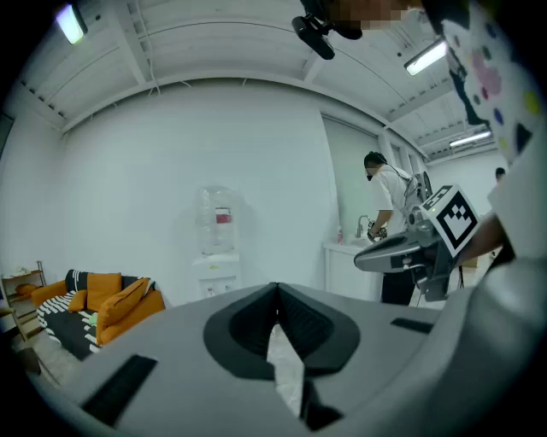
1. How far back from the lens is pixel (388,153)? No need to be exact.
2.0 meters
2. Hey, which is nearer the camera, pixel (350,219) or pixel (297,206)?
pixel (297,206)
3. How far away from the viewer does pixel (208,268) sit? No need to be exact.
0.7 meters
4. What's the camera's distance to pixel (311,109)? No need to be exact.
1.4 meters
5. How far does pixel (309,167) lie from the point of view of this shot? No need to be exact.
1.3 meters
